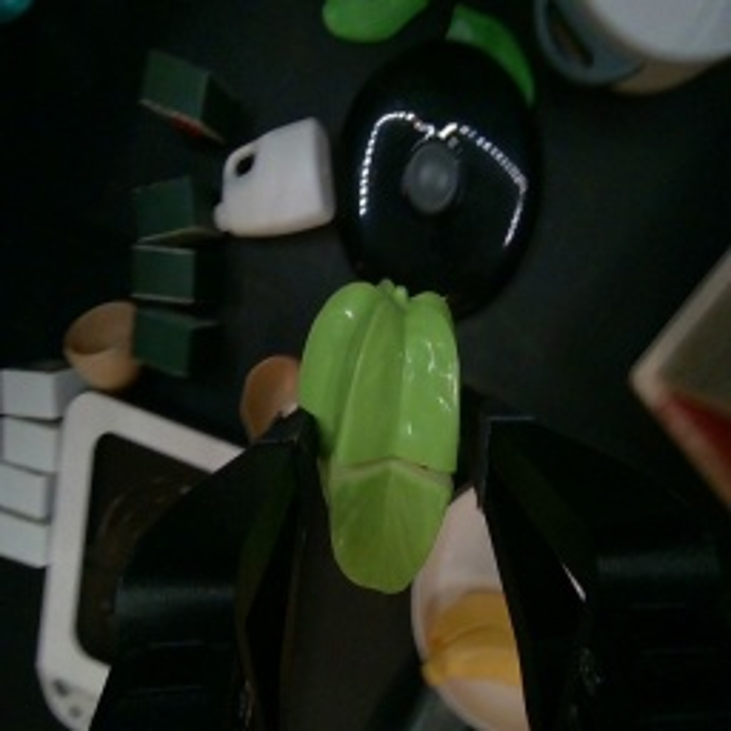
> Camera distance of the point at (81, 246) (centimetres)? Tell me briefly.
Estimated at 29.8 cm.
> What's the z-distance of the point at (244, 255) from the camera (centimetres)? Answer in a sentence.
The camera is 28.0 cm from the point at (244, 255).
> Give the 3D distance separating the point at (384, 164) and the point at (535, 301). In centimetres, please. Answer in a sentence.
They're about 10.5 cm apart.
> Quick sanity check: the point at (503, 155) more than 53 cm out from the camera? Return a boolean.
False
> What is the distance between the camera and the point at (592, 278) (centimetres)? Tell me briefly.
Approximately 25.4 cm.
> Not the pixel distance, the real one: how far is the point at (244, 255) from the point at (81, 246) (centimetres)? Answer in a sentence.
I get 11.7 cm.
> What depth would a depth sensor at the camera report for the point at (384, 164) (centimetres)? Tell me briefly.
Approximately 25.3 cm.
